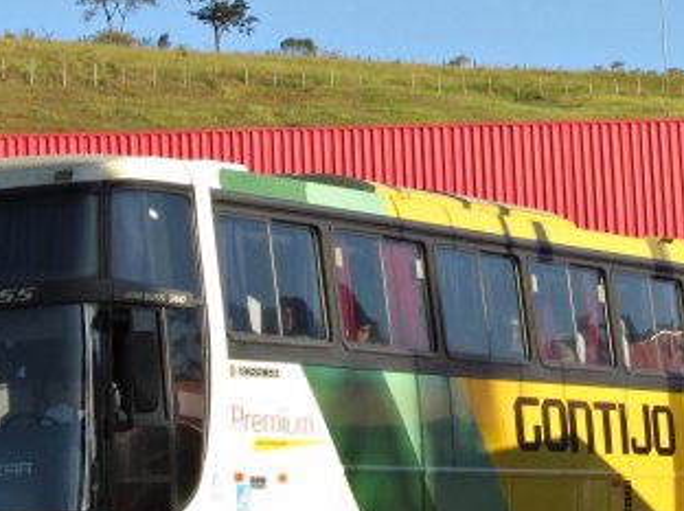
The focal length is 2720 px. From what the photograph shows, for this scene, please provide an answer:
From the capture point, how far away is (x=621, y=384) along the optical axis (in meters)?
21.8

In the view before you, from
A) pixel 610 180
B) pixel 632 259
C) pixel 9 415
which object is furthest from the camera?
pixel 610 180

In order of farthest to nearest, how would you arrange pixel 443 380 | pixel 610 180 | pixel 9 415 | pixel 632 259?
1. pixel 610 180
2. pixel 632 259
3. pixel 443 380
4. pixel 9 415

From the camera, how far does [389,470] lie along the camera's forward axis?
59.1 feet

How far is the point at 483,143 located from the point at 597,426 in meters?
10.7

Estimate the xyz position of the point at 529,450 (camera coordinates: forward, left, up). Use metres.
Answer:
(20.17, -1.38, -1.44)

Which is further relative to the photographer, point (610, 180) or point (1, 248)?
point (610, 180)

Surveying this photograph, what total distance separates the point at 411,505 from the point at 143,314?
3.59 metres

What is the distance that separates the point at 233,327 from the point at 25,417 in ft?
5.10

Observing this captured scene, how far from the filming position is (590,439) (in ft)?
69.2

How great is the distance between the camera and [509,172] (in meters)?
31.7

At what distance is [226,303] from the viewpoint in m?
16.1

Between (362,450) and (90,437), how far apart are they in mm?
3076

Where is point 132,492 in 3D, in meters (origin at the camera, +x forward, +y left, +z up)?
(15.11, 1.16, -1.32)

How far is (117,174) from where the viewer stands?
51.2 feet

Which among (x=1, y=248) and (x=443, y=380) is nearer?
(x=1, y=248)

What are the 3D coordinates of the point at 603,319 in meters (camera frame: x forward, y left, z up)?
(21.69, -2.07, -0.50)

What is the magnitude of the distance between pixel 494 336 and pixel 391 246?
1677 mm

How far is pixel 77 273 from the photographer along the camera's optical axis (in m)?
15.3

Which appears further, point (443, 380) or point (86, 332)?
point (443, 380)

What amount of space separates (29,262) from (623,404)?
295 inches

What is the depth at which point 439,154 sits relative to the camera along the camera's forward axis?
31.5m

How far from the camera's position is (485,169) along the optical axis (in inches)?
1247
